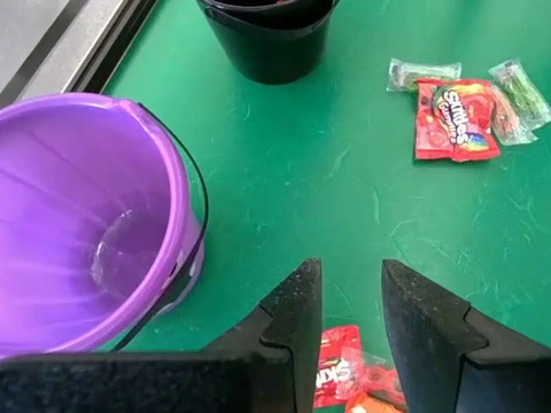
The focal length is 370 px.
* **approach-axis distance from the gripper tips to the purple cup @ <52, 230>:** 7 inches
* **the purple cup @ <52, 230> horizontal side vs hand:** Left
